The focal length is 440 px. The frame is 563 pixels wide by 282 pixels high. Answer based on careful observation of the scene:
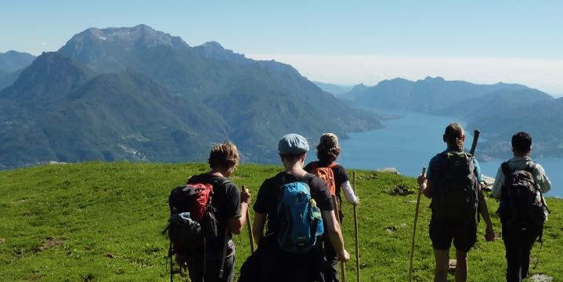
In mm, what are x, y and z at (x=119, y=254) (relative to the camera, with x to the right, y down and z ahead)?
(-6783, 4810, 18879)

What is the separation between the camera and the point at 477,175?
10151mm

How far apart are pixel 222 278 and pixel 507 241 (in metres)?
6.49

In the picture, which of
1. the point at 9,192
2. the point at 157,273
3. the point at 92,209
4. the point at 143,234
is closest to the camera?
the point at 157,273

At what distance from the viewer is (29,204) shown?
2790 centimetres

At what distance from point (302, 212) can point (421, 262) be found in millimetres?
10310

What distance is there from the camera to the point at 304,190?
731 cm

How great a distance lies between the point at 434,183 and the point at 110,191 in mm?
24120

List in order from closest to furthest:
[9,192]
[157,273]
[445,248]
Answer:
[445,248]
[157,273]
[9,192]

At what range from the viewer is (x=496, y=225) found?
777 inches

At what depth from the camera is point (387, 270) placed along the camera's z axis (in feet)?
50.1

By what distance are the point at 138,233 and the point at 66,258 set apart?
3371 mm

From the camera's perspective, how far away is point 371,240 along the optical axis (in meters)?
18.5

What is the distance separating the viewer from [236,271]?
1724cm

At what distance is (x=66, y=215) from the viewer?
84.4 feet

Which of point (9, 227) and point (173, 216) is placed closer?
point (173, 216)

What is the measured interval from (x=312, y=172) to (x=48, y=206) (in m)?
22.8

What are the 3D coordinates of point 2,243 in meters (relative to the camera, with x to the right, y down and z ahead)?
(-13.23, 4.88, 21.63)

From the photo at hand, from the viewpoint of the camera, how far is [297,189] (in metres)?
7.30

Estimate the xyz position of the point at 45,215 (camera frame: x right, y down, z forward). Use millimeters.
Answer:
(-13488, 4255, 25852)

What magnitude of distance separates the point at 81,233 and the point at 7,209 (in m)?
8.05

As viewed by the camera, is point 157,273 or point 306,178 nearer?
point 306,178

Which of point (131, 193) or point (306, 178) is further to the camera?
point (131, 193)
